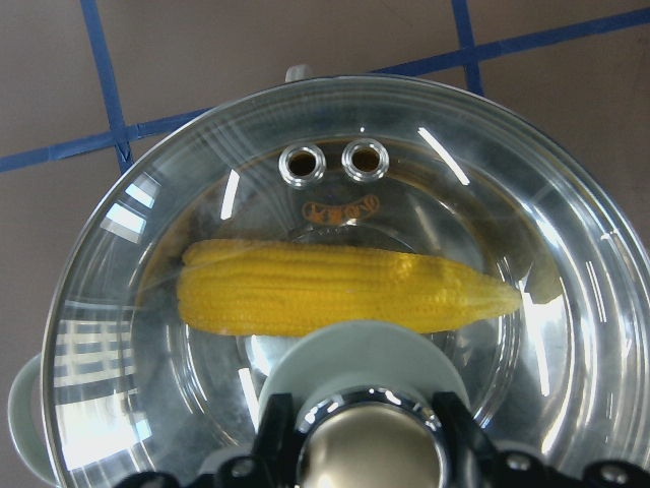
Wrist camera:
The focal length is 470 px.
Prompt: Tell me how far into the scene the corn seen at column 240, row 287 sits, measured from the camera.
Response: 23.0 cm.

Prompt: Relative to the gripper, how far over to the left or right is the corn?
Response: Left 5.5 cm.

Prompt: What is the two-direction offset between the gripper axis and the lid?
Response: Right 2.1 cm, up 8.3 cm.

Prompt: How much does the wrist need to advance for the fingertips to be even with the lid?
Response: 8.4 cm.

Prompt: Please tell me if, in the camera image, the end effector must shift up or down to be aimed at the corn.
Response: Up.

